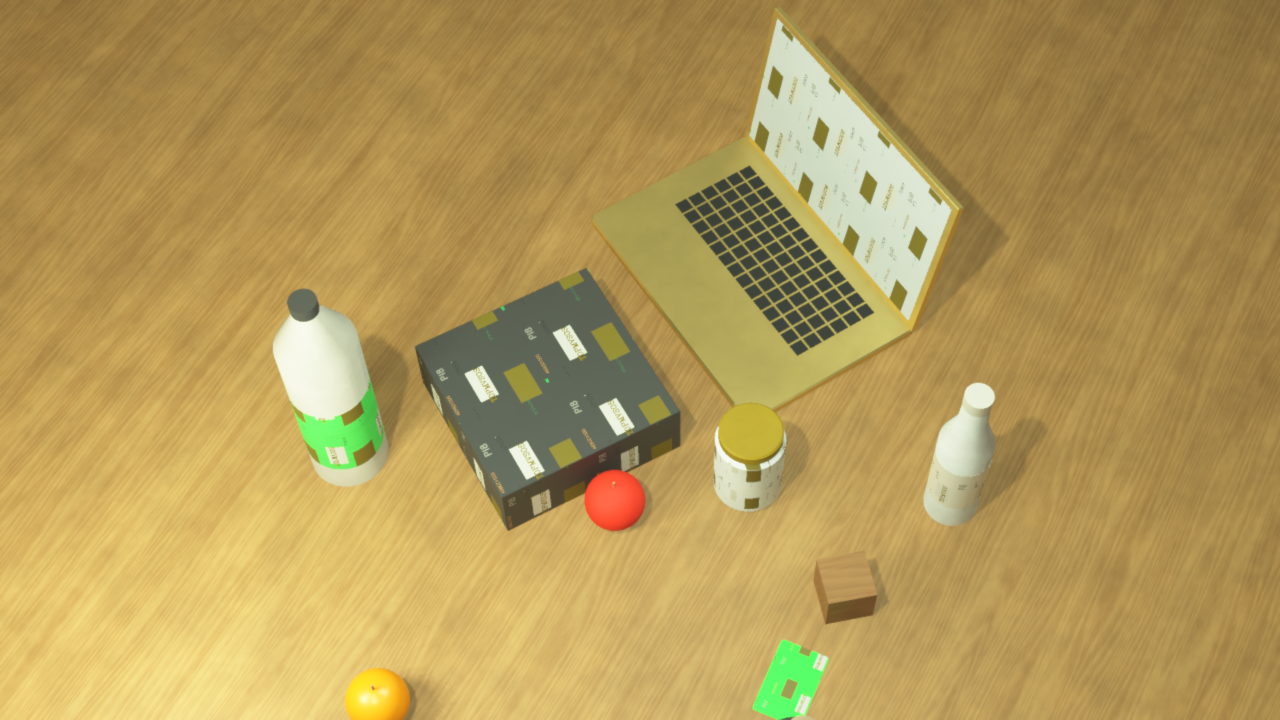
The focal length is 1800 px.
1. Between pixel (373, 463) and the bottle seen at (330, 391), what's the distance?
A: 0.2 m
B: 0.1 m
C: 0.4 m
A
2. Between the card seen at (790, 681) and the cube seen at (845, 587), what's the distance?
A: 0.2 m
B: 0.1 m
B
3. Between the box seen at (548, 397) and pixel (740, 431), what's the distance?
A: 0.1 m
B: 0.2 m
B
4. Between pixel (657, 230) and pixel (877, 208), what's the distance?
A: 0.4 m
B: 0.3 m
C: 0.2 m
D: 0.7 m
B
